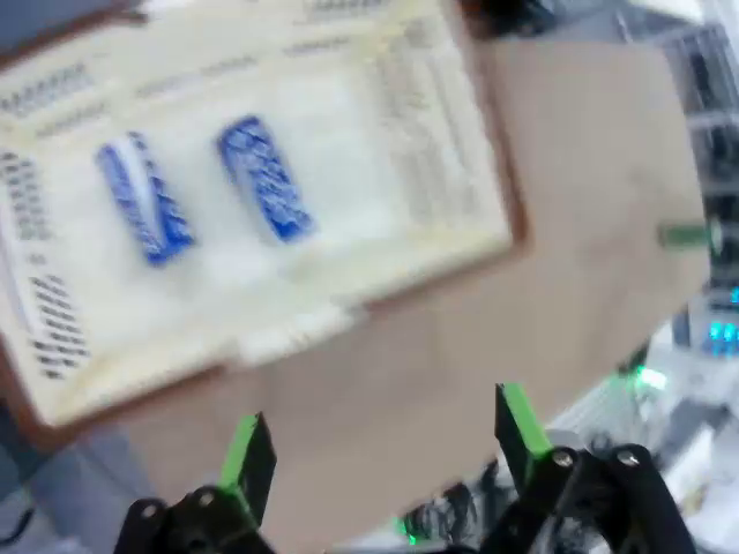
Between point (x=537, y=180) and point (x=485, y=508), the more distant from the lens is point (x=485, y=508).
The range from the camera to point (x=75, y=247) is thirty-six centimetres.
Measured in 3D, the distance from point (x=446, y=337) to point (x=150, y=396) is forty-one centimetres.
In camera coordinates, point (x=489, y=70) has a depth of fifty-seven centimetres.
